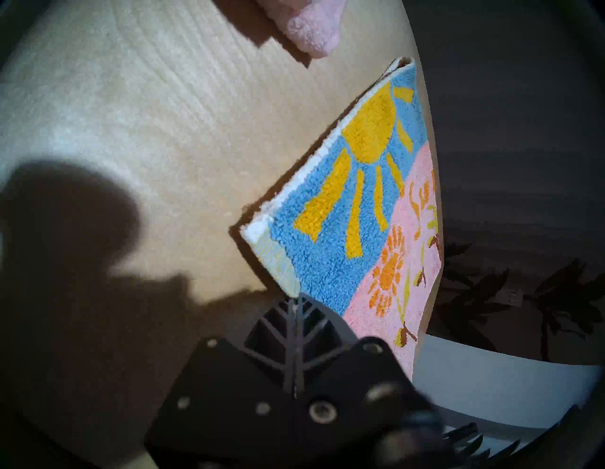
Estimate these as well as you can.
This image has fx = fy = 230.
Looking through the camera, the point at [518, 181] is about 30in away.
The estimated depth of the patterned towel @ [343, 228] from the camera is 6in.
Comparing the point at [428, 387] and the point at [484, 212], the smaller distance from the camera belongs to the point at [428, 387].
